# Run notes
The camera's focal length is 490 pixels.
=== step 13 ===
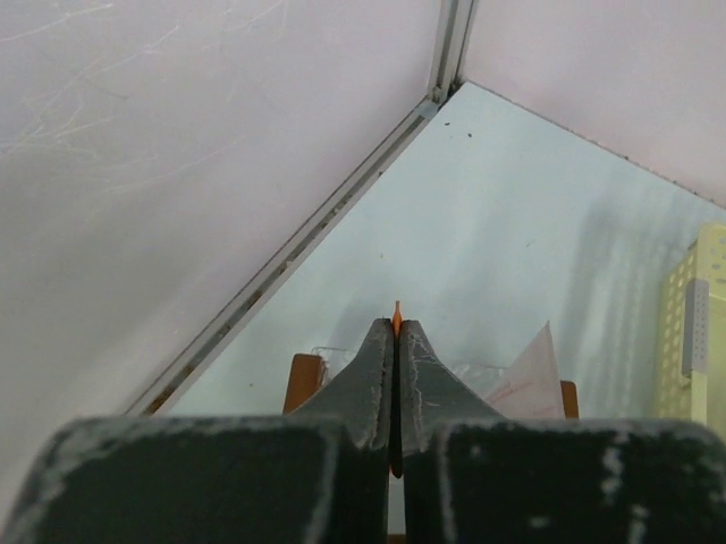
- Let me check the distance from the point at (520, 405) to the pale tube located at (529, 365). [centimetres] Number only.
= 2.2
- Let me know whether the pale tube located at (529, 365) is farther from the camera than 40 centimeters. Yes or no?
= No.
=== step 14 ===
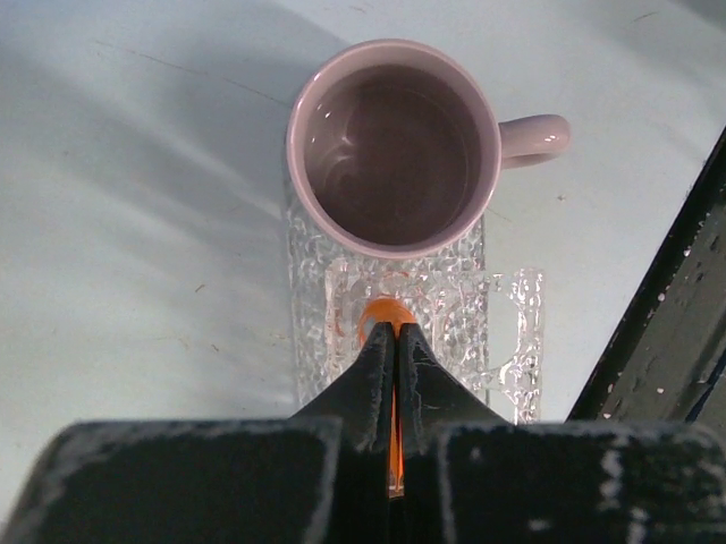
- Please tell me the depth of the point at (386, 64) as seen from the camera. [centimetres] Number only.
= 20.9
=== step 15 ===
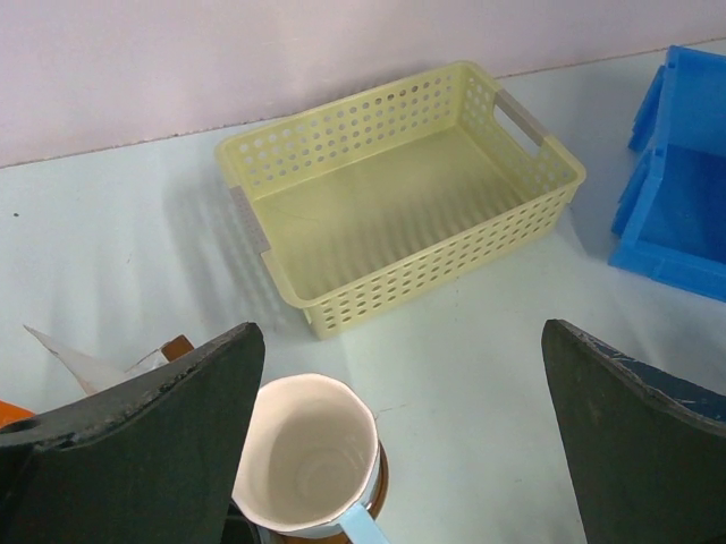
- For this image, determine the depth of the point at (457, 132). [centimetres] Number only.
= 58.8
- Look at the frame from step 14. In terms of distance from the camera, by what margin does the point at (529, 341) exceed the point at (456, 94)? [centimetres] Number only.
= 8.9
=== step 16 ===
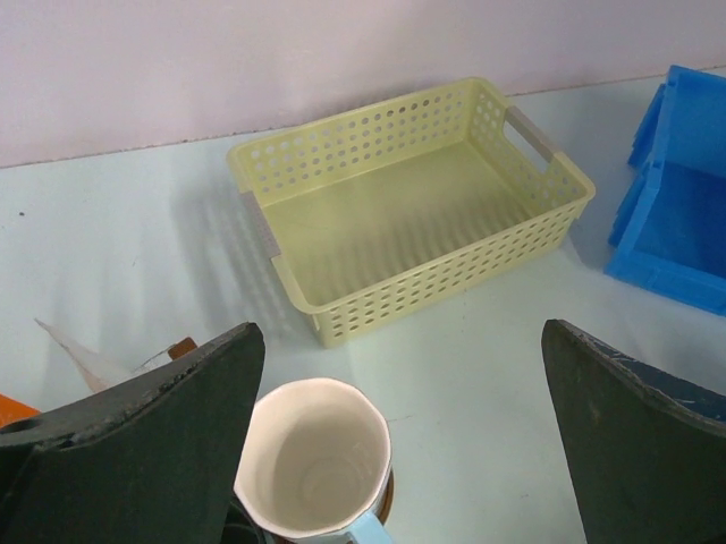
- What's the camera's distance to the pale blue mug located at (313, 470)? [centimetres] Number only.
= 35.0
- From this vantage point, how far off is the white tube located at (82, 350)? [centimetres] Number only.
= 28.7
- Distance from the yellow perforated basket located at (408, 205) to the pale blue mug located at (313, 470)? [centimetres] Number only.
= 30.1
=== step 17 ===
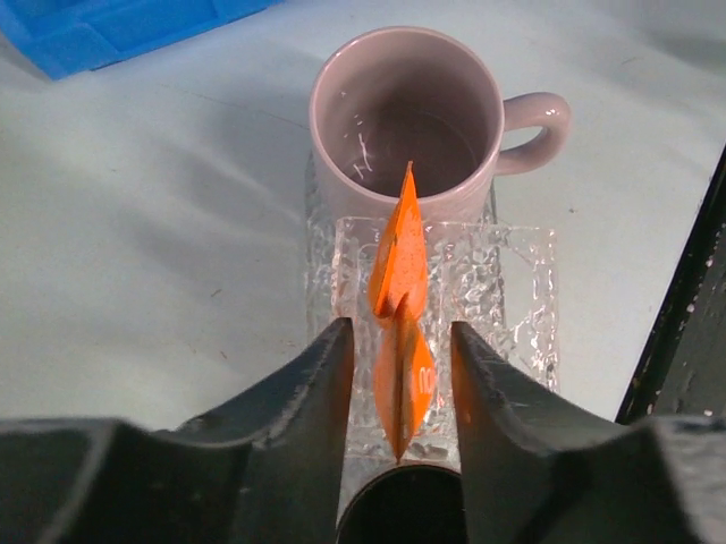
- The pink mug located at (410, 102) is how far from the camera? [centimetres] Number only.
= 27.1
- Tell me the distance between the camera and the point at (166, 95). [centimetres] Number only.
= 33.6
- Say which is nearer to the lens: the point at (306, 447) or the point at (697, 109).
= point at (306, 447)
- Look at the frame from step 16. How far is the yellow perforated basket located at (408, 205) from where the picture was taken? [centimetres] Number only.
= 54.3
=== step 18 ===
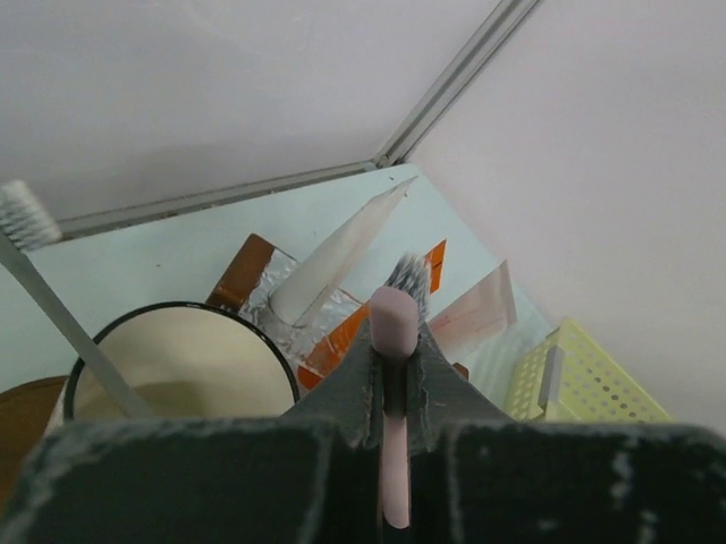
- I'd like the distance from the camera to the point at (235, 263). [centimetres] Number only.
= 30.6
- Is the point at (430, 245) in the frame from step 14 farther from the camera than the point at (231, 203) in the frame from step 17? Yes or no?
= No.
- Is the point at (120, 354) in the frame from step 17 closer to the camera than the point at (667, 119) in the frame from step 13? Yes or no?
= Yes.
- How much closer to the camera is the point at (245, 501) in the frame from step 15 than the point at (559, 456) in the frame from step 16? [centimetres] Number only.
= 12.8
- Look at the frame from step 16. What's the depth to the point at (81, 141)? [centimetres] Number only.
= 60.7
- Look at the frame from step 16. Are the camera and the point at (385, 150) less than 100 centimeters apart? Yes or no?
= Yes.
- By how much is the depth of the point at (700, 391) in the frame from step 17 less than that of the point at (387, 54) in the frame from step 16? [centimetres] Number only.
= 32.8
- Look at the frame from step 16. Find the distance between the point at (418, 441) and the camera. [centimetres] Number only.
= 39.4
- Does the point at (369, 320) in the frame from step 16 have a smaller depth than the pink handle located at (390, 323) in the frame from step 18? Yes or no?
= No.
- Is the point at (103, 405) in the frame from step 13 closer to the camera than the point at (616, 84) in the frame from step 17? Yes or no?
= No.
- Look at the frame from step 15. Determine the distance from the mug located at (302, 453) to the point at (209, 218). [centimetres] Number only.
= 29.6
